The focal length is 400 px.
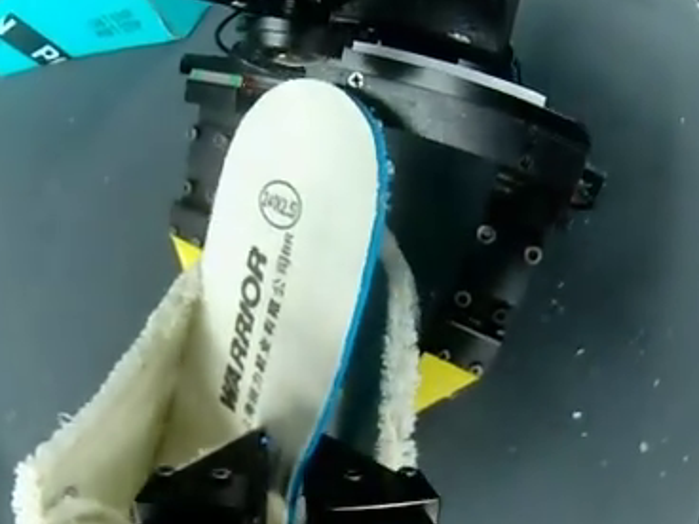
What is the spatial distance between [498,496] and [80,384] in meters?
0.215

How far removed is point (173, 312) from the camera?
116mm

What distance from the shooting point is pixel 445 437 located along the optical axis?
14.8 centimetres

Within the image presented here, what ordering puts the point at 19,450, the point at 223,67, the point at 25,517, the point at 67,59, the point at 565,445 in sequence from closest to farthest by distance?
the point at 25,517 < the point at 223,67 < the point at 565,445 < the point at 19,450 < the point at 67,59

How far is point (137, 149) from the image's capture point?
20.8 cm

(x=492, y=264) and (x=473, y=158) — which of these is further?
(x=473, y=158)

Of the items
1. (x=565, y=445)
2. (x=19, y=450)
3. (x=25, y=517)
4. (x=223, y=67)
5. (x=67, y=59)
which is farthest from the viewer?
(x=67, y=59)

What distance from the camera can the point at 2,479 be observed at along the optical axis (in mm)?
163

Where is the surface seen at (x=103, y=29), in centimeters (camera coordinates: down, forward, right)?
(-17.4, 21.3, -16.6)

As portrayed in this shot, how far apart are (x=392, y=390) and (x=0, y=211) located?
0.309 m

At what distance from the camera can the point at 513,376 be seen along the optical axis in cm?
15.1

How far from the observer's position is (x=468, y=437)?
0.147 m

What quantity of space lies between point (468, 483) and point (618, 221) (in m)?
0.136

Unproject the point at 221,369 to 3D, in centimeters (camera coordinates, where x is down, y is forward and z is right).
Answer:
(3.2, 11.4, -3.8)

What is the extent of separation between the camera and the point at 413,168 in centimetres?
18.0

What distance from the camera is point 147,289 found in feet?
0.601

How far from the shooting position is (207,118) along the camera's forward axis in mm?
129

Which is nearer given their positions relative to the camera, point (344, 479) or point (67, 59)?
point (344, 479)

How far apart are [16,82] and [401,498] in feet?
1.488

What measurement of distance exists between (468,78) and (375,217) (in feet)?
0.137

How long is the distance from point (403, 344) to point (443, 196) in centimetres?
8.7

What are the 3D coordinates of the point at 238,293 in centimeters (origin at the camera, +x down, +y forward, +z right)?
(0.9, 11.0, -3.1)

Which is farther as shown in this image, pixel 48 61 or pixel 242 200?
pixel 48 61
